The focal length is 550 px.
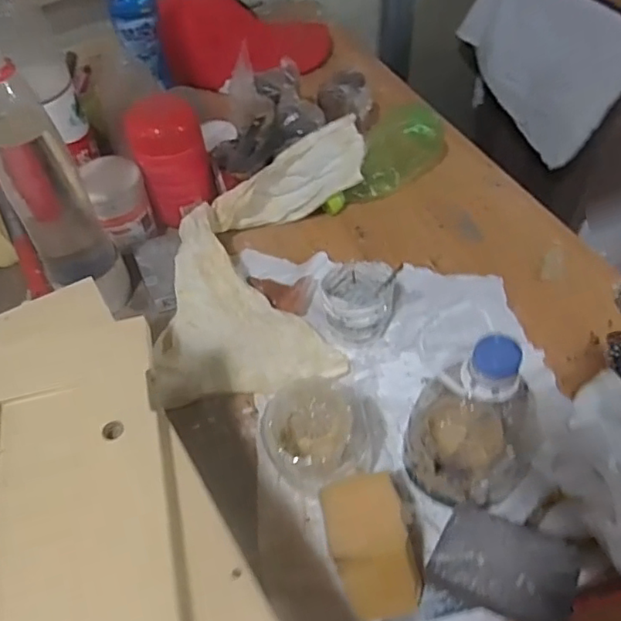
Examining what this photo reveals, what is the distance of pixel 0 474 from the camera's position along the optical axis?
345 millimetres

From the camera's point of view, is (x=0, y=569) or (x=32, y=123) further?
(x=32, y=123)

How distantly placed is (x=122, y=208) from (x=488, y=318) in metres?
0.427

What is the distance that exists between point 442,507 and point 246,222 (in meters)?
0.418

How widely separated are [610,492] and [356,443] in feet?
0.661

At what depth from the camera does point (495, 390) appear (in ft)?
1.247

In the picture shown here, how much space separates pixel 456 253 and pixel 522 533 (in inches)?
13.54

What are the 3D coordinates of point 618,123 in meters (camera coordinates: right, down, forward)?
(0.545, -0.323, 1.033)

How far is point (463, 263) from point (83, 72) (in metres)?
0.561

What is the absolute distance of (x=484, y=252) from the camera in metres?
0.669

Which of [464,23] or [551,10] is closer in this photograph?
[551,10]

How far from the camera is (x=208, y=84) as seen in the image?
0.935m

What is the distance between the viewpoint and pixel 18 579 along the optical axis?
30.1 centimetres

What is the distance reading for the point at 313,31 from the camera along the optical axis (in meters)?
0.960

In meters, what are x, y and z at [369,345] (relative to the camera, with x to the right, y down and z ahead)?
(0.062, 0.040, 0.581)

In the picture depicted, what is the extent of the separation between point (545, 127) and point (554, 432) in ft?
2.802

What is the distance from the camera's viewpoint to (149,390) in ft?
1.263

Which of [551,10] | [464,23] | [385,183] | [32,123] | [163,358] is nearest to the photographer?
[32,123]

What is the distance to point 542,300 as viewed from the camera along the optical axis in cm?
61.7

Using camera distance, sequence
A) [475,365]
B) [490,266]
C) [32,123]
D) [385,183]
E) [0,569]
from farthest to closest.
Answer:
[385,183] → [490,266] → [32,123] → [475,365] → [0,569]

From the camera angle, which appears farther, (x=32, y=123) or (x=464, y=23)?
(x=464, y=23)

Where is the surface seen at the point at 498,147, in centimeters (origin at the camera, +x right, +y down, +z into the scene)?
(45.1, -37.9, 138.9)

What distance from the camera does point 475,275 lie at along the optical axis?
0.649 meters
